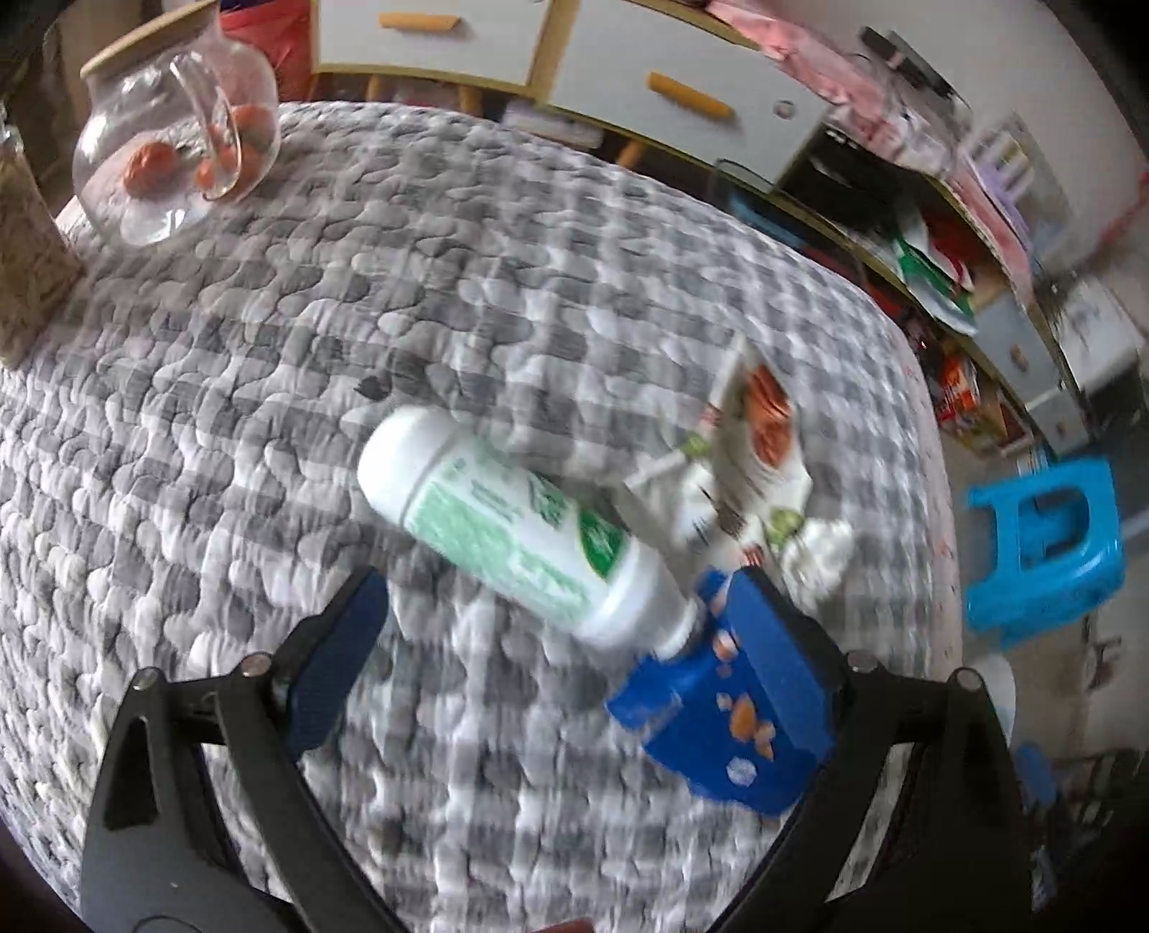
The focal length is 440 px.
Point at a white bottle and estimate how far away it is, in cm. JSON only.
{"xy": [496, 519], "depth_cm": 11.6}
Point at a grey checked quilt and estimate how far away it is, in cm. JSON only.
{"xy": [185, 423], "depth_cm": 12.7}
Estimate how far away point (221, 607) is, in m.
0.110
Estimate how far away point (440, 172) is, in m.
0.201
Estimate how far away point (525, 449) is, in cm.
16.4
